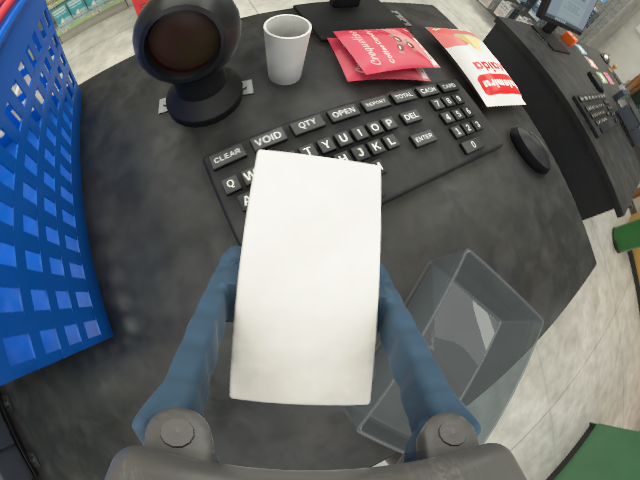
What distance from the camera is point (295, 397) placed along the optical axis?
118 millimetres

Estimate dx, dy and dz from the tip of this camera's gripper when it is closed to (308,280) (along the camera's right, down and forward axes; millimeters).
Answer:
(5, -5, -43)

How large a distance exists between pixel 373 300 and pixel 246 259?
65 mm

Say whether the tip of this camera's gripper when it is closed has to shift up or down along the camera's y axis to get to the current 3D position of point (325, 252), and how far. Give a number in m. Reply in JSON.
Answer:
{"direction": "up", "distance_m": 0.018}

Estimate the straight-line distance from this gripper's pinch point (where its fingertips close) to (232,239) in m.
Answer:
0.151

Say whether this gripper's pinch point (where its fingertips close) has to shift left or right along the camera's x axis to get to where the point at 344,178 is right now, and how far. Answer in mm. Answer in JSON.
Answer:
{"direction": "right", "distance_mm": 23}

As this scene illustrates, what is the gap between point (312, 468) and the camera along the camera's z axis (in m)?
0.248

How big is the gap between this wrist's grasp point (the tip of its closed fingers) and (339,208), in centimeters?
5.6

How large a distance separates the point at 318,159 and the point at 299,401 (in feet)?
0.409

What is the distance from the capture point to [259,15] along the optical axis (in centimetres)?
38.8

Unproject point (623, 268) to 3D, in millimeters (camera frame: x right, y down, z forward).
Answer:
(2829, 266, 1475)

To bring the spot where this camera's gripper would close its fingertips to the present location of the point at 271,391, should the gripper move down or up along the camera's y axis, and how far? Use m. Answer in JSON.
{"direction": "down", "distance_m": 0.047}

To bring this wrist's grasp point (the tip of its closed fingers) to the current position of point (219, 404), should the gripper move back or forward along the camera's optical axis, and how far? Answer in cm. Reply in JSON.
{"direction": "forward", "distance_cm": 7.9}

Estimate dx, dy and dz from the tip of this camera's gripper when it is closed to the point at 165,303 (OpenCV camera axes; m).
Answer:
(-0.160, 0.046, 0.095)

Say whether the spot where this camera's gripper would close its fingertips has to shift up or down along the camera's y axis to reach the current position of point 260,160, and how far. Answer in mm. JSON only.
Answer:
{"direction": "up", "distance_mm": 67}

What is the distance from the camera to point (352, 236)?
14.0cm

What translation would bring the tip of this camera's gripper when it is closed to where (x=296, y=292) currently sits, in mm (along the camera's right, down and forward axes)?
(-1, 1, -45)

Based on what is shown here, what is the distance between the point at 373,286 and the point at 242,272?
6.4cm

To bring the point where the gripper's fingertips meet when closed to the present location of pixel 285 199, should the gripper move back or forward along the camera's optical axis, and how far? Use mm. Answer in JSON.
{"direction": "back", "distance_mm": 35}

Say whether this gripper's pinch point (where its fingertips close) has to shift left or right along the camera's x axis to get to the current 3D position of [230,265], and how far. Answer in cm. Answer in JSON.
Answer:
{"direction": "left", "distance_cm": 4.0}
